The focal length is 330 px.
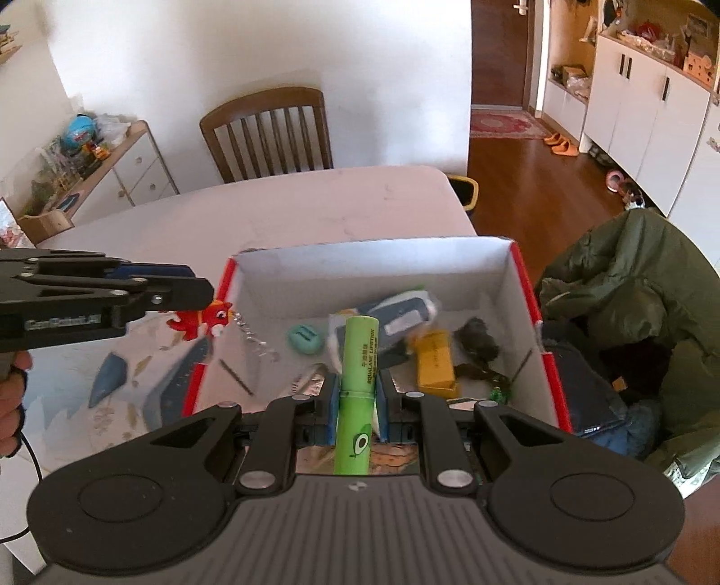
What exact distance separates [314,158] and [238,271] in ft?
3.174

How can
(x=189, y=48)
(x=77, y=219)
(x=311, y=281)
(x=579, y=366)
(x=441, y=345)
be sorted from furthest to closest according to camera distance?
1. (x=189, y=48)
2. (x=77, y=219)
3. (x=579, y=366)
4. (x=311, y=281)
5. (x=441, y=345)

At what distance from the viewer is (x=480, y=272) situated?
0.327m

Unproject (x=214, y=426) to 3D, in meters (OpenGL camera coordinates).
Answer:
(-0.035, -0.031, -0.074)

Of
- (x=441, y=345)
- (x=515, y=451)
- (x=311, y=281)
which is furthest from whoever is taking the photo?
(x=311, y=281)

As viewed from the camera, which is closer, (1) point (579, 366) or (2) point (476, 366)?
(2) point (476, 366)

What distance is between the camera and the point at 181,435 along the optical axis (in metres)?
0.072

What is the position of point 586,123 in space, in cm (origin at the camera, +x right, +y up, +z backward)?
(162.7, 126.4, -173.1)

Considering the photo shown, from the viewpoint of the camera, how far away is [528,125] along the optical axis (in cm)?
220.3

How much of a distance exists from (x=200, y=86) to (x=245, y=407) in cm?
122.5

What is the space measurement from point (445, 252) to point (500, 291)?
0.083 meters

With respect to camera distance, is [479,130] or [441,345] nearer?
[441,345]

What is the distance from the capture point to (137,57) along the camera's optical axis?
818 mm

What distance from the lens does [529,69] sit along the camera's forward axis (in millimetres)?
2084

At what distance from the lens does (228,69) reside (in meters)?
0.946

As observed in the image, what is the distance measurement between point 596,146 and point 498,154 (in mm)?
806

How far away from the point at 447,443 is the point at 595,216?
6.746 feet

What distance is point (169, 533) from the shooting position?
0.037 metres

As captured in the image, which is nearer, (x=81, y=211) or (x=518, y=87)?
(x=81, y=211)

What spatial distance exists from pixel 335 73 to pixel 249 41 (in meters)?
0.337

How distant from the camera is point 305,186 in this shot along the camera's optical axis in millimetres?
574

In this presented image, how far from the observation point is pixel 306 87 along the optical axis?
948 millimetres

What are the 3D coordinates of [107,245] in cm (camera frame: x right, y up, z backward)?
(-54.0, 12.2, -57.9)
